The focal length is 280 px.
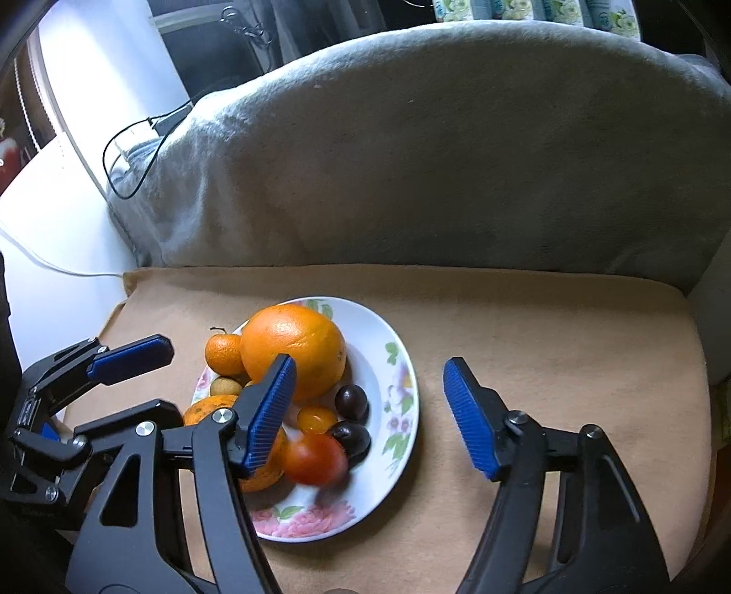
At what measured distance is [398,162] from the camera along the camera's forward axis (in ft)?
0.529

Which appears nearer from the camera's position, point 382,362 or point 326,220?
point 382,362

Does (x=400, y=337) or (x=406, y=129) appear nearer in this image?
(x=406, y=129)

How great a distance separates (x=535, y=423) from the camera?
0.219 ft

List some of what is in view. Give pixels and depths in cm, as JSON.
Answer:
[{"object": "small mandarin", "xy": [224, 354], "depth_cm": 18.3}, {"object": "grey blanket-covered cushion", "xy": [434, 160], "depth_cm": 15.3}, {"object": "blurred red tomato", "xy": [315, 459], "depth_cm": 12.2}, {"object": "white floral plate", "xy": [398, 361], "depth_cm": 16.5}, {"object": "yellow cherry tomato", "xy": [316, 419], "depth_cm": 16.1}, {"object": "longan", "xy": [225, 387], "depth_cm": 17.7}]

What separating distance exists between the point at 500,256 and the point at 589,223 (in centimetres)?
7.3

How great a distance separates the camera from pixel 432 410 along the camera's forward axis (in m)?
0.161

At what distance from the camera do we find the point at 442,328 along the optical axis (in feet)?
0.637

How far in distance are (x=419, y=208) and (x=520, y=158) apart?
0.076 metres

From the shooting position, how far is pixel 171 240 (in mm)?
298

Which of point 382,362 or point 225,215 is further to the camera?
point 225,215

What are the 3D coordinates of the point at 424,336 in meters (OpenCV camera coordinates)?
(0.041, 0.034, 0.195)

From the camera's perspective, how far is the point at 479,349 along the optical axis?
0.176 meters

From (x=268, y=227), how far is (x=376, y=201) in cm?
10.2

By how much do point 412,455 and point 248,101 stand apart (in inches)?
10.13

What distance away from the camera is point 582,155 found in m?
0.110

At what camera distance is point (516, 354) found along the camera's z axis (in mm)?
163

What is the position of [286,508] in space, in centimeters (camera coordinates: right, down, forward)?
(-4.9, 13.3, 12.7)
